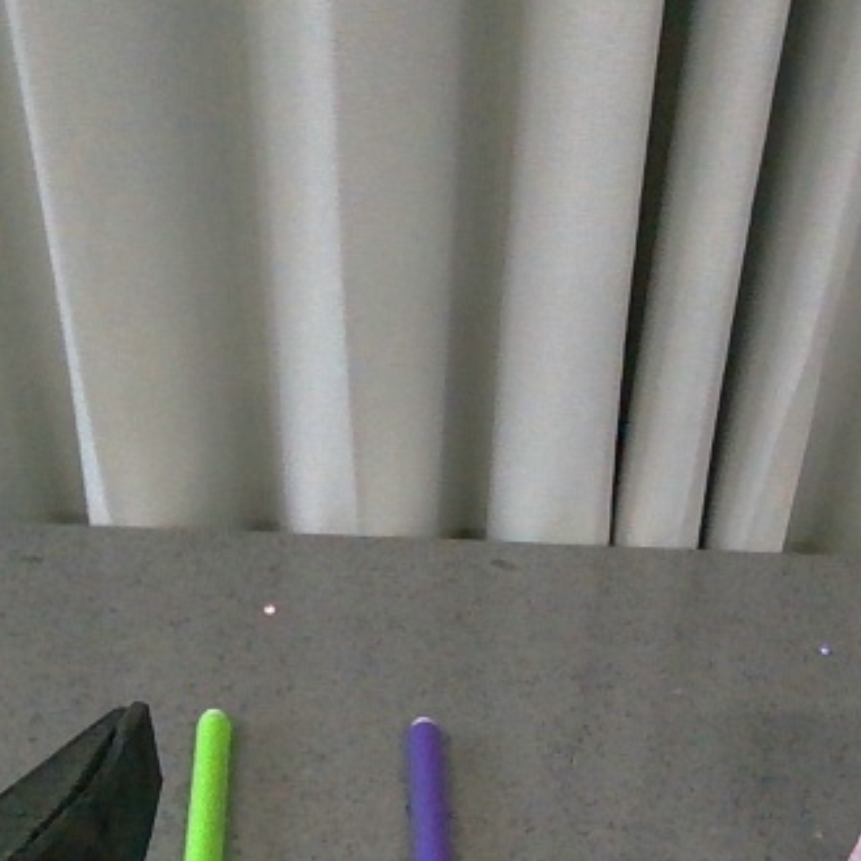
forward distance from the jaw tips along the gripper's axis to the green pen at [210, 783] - 10.4 in
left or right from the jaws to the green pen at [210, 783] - Left
